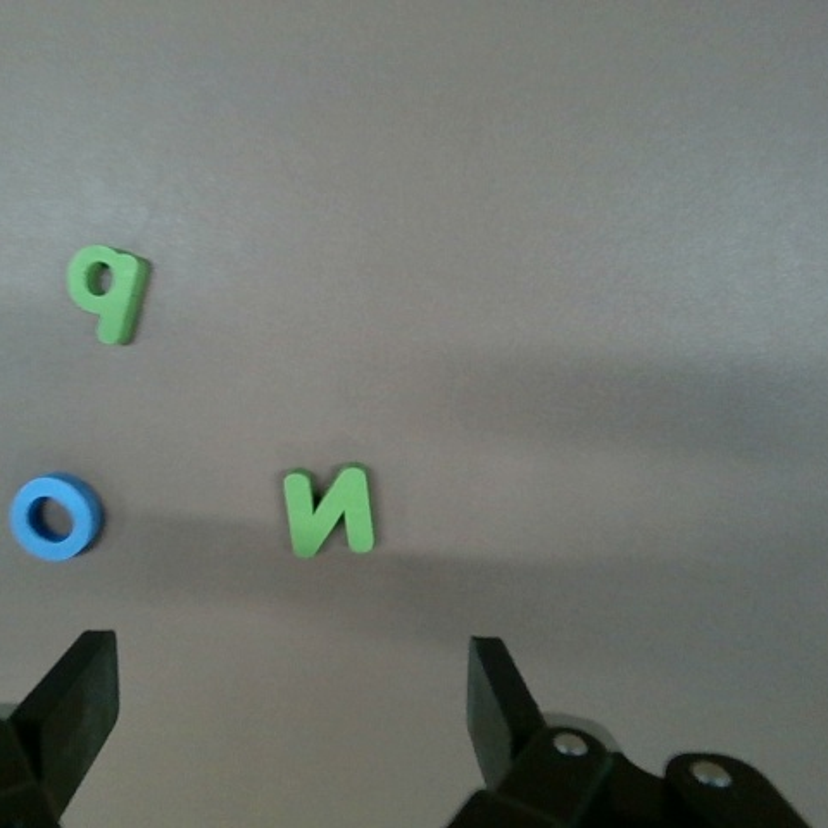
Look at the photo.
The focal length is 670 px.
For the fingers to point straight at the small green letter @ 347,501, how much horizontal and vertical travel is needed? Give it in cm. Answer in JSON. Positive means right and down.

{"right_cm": 1, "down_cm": -3}

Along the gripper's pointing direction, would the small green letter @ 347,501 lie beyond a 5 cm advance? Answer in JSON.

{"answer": true}

